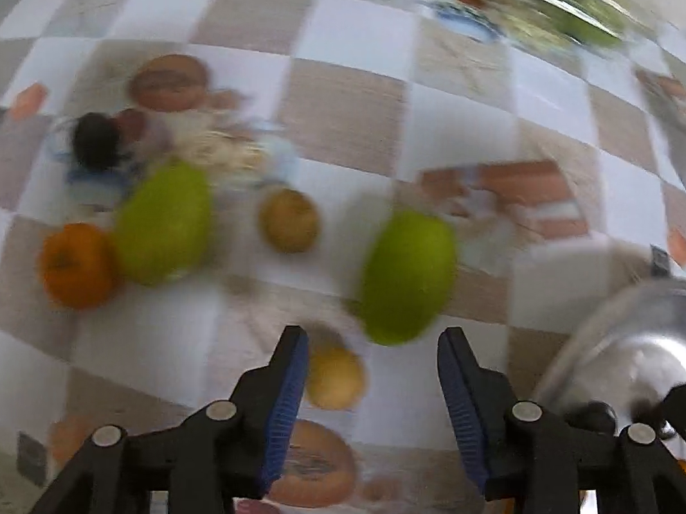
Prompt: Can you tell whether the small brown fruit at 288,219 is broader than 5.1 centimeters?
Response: no

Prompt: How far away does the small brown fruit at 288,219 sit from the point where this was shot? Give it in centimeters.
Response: Maybe 15.2 centimeters.

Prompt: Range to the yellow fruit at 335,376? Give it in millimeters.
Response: I'd say 138 millimeters.

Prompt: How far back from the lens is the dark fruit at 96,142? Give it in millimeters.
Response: Close to 148 millimeters.

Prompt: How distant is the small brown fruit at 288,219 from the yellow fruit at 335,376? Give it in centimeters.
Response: approx 6.3 centimeters

